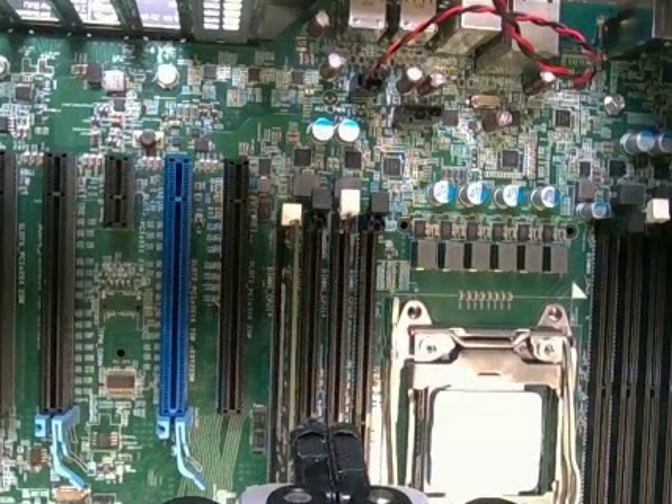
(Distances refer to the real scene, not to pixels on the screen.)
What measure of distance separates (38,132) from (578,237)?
20.5 centimetres

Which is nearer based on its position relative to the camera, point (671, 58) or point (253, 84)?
point (253, 84)

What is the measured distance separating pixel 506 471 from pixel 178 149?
0.559ft

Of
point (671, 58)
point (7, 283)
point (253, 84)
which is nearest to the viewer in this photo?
point (7, 283)

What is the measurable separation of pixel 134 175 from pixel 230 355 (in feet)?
0.236

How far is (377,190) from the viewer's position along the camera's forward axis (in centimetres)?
23.3

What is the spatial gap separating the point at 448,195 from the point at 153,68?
0.379ft

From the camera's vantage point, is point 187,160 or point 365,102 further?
point 365,102

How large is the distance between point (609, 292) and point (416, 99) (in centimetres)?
10.5

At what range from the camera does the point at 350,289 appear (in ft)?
0.748

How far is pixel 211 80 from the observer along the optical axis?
221mm

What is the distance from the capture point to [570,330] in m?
0.248

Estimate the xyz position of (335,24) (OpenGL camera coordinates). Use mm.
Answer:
(-1, 83, -228)

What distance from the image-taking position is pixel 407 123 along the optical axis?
230 millimetres

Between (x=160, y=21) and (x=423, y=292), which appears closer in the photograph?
(x=160, y=21)

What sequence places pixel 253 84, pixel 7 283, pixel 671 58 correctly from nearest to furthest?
pixel 7 283 < pixel 253 84 < pixel 671 58

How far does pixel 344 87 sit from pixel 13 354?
153 millimetres

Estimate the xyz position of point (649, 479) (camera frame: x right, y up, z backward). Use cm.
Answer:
(12.3, -9.0, -25.2)

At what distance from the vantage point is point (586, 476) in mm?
250

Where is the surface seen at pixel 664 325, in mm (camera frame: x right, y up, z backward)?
(128, -29, -252)

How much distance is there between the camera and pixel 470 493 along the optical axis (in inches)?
9.18

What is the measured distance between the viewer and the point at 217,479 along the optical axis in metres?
0.222

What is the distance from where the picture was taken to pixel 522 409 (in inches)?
9.34
